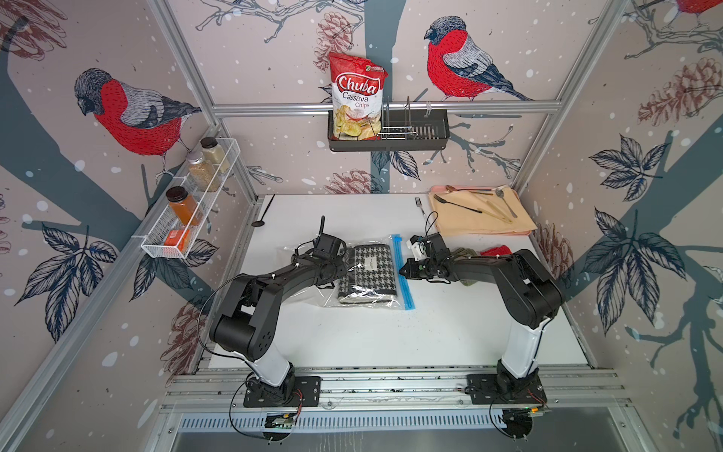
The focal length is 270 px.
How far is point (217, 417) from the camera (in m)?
0.715
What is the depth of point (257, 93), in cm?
93.7
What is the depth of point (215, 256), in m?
1.001
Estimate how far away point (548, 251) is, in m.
1.057
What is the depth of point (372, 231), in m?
1.093
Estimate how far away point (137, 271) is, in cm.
67.4
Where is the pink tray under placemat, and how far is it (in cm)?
(433, 190), 125.4 cm
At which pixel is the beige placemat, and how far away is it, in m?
(496, 209), 1.172 m
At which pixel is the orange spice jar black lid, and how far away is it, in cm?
(185, 208), 68.0 cm
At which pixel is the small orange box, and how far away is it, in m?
(176, 237), 0.683 m
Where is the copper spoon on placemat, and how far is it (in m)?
(449, 188), 1.242 m
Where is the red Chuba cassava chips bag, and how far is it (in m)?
(356, 83), 0.797 m
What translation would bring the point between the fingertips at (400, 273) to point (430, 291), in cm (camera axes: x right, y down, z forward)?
9.3, 4.9, -5.5
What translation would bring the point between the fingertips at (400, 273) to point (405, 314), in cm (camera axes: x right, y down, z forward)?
0.4, 11.1, -10.1
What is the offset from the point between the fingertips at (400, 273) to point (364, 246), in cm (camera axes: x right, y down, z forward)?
-13.1, -9.5, 3.6
